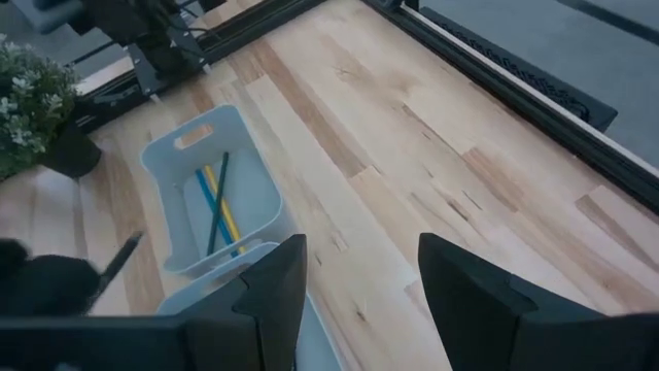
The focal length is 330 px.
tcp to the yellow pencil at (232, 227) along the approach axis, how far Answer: 28.1 centimeters
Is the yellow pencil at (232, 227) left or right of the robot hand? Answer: left
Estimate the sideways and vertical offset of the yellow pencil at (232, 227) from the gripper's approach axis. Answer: 13.6 centimeters left / 14.0 centimeters down
